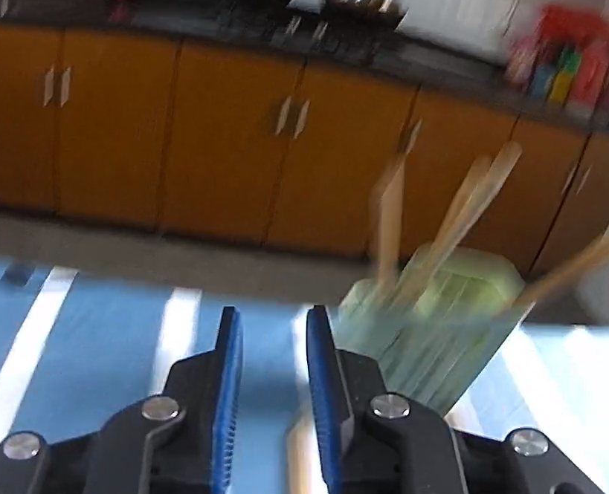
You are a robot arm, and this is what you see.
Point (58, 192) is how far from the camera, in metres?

Approximately 1.448 m.

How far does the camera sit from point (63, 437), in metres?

Approximately 0.289 m.

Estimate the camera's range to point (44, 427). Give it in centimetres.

Approximately 29.1 cm.

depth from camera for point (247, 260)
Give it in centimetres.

Approximately 164.9 cm.

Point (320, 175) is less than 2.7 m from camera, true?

Yes.

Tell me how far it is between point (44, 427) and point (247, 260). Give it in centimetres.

Approximately 136.2 cm.

